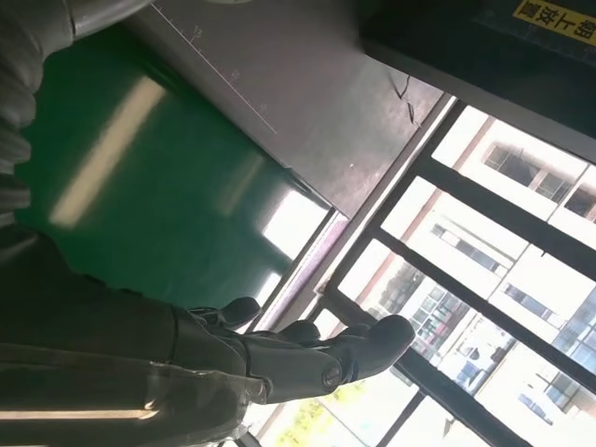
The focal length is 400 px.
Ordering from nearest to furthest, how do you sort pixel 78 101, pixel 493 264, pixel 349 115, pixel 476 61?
1. pixel 78 101
2. pixel 476 61
3. pixel 349 115
4. pixel 493 264

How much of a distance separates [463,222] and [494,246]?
18.7cm

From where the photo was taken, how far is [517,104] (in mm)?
296

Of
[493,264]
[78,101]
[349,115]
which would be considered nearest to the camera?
[78,101]

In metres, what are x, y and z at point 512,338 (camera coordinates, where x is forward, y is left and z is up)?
(1.877, -1.024, -0.549)

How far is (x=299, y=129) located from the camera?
0.377 m

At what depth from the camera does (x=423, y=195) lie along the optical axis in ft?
6.744

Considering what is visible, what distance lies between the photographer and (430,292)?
2.041 m

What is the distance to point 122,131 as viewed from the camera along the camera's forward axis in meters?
0.259

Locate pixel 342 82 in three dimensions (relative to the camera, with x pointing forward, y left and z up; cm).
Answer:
(38.5, -4.3, 13.5)

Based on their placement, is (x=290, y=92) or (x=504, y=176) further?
(x=504, y=176)

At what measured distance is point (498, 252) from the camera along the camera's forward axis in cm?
194.6

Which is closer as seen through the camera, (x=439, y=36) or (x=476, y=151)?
(x=439, y=36)

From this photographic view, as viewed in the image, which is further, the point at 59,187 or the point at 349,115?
the point at 349,115

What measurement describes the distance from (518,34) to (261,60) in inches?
7.76

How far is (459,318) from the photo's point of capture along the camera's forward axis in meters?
1.989

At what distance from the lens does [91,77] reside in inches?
8.83

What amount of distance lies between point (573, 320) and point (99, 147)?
7.055 ft

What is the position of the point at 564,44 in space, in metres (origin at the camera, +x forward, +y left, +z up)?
(0.289, -0.195, 0.131)

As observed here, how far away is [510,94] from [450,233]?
72.49 inches

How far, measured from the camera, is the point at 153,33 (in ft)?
0.721

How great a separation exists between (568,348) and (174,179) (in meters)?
2.075

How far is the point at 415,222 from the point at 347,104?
1751mm
